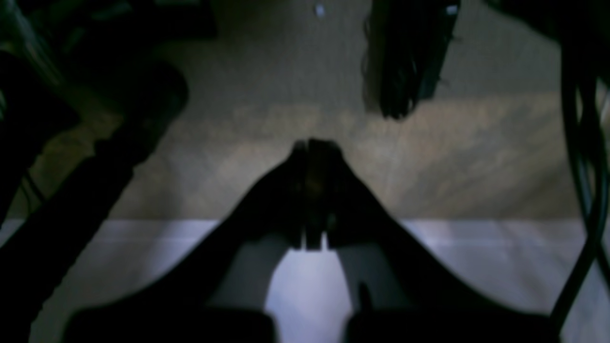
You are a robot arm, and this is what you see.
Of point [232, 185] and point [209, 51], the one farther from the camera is point [232, 185].
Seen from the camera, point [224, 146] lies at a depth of 79.0cm.
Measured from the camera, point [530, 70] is 57.4cm away.
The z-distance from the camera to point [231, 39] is 55.9cm.
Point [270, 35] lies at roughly 55.0cm from the camera.
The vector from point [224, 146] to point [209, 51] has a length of 28.6cm.
